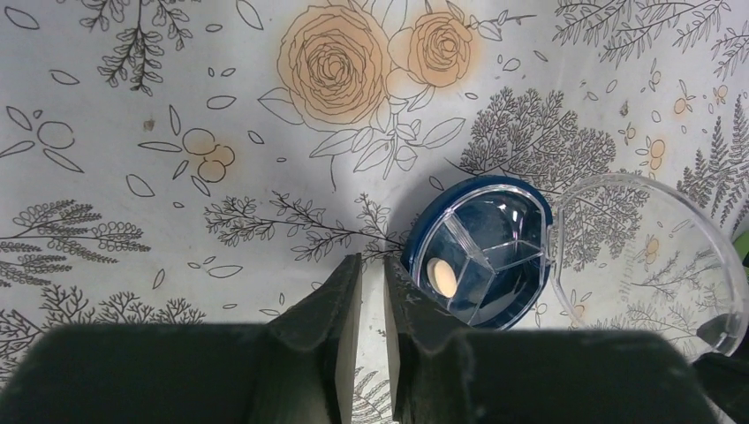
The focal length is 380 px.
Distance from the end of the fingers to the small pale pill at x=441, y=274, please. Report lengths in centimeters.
3.0 cm

